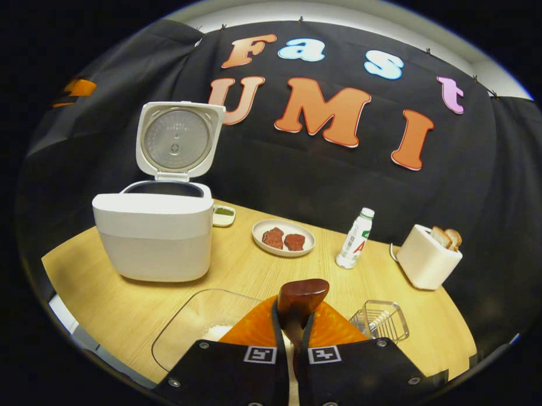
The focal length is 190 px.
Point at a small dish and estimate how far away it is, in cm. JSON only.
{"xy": [292, 229], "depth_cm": 65.3}
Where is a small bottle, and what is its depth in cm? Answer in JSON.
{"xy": [357, 236], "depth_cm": 45.6}
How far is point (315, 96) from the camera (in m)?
0.60
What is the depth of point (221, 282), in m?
0.35
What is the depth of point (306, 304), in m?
0.10
